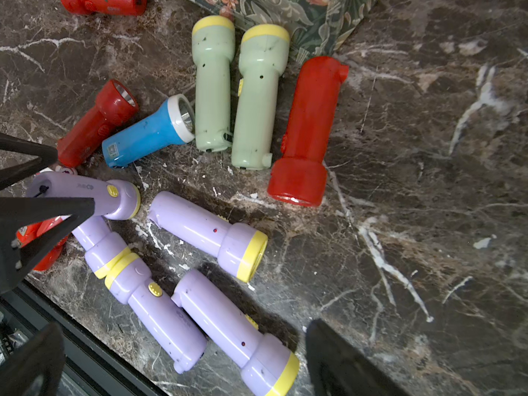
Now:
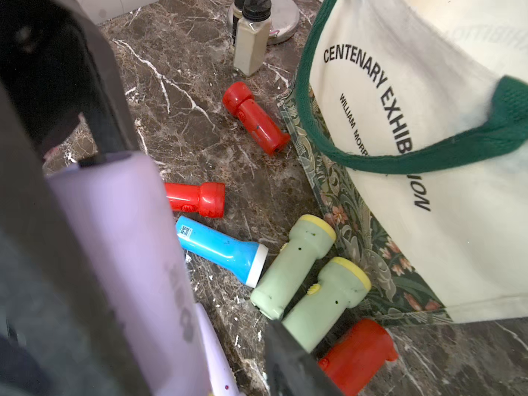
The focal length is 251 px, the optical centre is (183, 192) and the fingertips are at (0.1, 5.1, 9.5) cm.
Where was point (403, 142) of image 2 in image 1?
out of view
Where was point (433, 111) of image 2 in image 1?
out of view
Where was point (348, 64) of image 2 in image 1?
out of view
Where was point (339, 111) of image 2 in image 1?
out of view
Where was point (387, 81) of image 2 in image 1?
out of view
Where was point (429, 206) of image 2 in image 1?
out of view
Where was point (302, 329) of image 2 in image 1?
[247, 128]
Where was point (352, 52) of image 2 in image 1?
out of view
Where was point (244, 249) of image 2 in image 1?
[160, 115]
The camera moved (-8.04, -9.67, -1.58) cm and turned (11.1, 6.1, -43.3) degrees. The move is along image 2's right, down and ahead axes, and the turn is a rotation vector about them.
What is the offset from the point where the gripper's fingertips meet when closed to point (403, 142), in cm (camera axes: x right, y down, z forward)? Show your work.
Match in image 1: out of view, so can't triangulate
Depth by eye ≈ 18.8 cm
Right of the camera ≈ 16.5 cm
Down from the camera ≈ -3.5 cm
Offset = (right, down, depth) - fingertips = (16.5, -3.5, 18.8) - (0.1, 5.1, 9.5) = (16.4, -8.6, 9.3) cm
Between the fingers? no
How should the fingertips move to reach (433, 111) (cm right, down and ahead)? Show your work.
Match in image 1: out of view, so can't triangulate
Depth by eye ≈ 15.8 cm
Right of the camera ≈ 15.8 cm
Down from the camera ≈ -4.8 cm
Offset = (right, down, depth) - fingertips = (15.8, -4.8, 15.8) - (0.1, 5.1, 9.5) = (15.7, -9.9, 6.3) cm
Between the fingers? no
